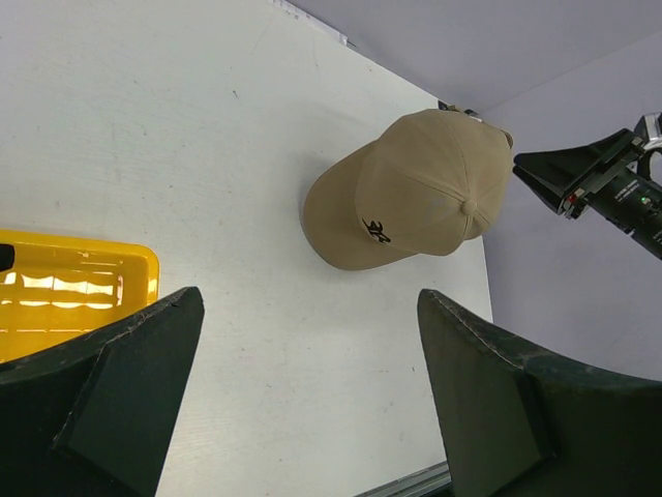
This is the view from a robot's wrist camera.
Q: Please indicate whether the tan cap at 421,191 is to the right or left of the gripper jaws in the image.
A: right
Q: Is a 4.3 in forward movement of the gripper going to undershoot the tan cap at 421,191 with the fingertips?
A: yes
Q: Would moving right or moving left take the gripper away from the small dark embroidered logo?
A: left
